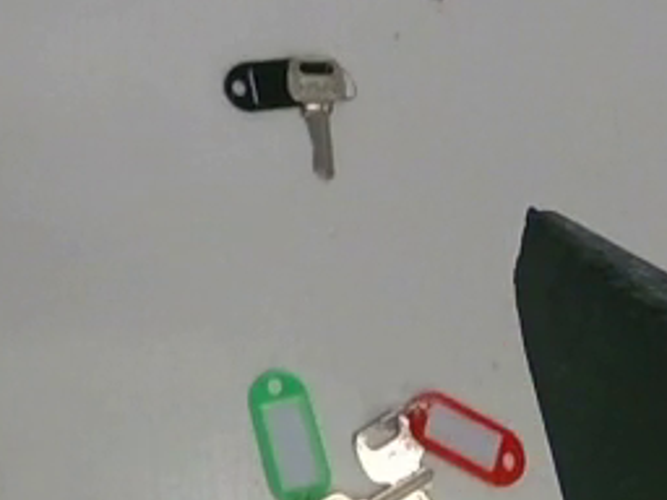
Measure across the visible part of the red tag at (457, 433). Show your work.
Actual size: about 4.9 cm
Edges: (408, 406), (521, 469)
Apparent size = sqrt((521 - 408)^2 + (469 - 406)^2) = 129 px
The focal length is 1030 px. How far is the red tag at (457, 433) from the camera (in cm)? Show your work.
Distance = focal length * actual size / apparent size = 1030 * 4.9 / 129 = 39.1 cm
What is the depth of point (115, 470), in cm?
35.0
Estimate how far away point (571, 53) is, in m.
0.465
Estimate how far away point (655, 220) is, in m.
0.439
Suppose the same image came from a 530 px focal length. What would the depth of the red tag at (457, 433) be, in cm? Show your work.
Distance = focal length * actual size / apparent size = 530 * 4.9 / 129 = 20.1 cm
